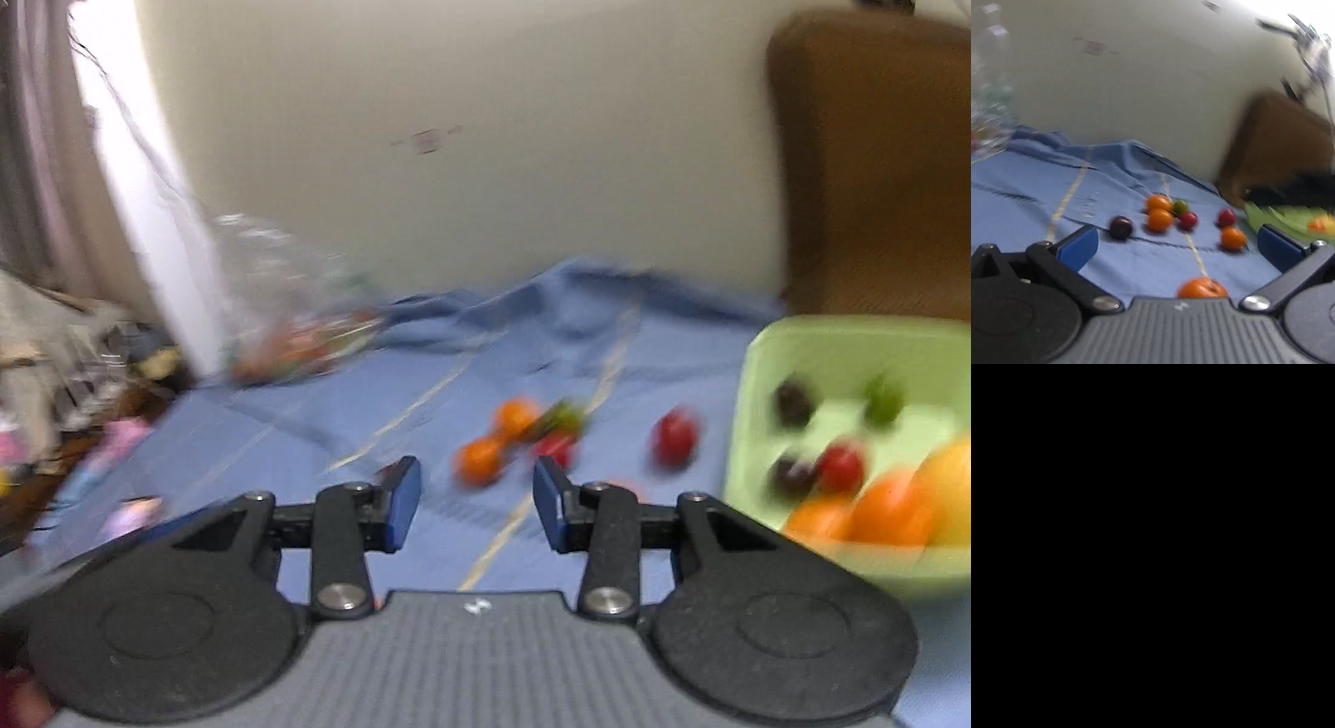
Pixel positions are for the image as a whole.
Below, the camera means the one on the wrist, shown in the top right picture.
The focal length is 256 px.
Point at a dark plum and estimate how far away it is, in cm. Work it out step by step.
Pixel: (1119, 226)
Endpoints: (1120, 215), (1120, 240)
Apparent size = 240 - 215 = 25 px
Actual size: about 2.6 cm
Distance = focal length * actual size / apparent size = 256 * 2.6 / 25 = 26.6 cm
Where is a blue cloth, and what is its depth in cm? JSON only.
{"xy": [1003, 192], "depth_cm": 24.0}
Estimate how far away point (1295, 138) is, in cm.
60.3
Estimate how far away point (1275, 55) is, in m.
0.542
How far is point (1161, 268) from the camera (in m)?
0.232
